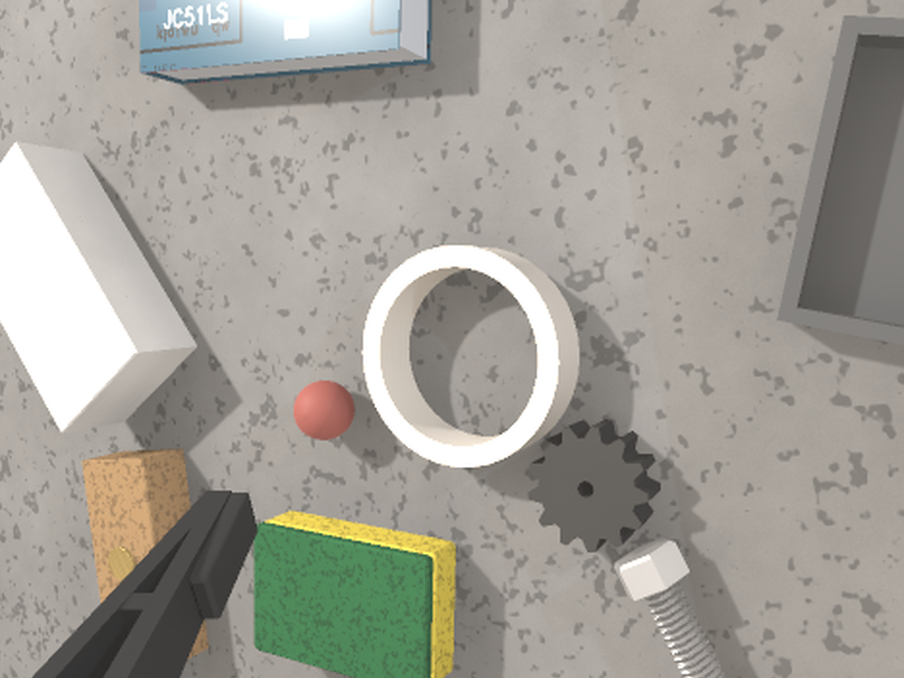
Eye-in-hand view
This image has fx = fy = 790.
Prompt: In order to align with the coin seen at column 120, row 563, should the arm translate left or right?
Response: left

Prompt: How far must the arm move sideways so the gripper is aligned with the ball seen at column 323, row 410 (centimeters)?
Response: left: 10.8 cm

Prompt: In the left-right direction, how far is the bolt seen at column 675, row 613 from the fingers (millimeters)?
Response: right: 44 mm

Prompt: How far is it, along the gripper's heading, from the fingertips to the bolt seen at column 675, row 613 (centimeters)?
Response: approx. 13.2 cm

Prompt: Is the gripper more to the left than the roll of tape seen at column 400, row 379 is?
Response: no

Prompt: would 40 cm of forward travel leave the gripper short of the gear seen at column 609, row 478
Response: no

